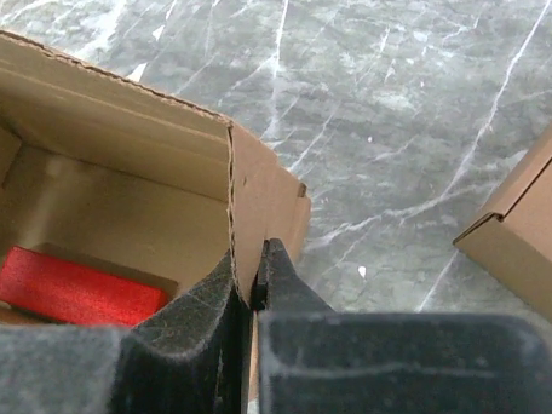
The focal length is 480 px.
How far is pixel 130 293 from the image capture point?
240 mm

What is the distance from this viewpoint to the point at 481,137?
0.876ft

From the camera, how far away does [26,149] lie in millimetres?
275

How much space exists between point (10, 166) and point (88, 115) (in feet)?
0.391

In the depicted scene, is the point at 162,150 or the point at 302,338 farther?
the point at 162,150

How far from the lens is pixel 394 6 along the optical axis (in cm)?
29.5

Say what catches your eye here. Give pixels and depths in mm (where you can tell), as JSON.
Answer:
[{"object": "red block", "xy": [81, 289], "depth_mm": 241}, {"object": "wall", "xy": [245, 194]}]

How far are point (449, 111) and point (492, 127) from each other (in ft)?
0.082

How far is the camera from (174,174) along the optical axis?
0.782 feet

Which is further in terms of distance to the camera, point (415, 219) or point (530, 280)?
point (415, 219)

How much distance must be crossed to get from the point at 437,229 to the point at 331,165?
0.220 ft

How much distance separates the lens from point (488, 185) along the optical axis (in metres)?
0.259

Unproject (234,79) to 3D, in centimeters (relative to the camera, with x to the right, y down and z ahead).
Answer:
(-2.5, -7.8, 28.8)

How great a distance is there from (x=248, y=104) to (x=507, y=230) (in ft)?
0.520

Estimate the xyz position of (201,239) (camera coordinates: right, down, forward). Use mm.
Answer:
(-40, 17, 260)

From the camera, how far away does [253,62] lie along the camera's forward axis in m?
0.290

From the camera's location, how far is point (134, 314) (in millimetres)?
238

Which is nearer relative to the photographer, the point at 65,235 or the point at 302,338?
the point at 302,338
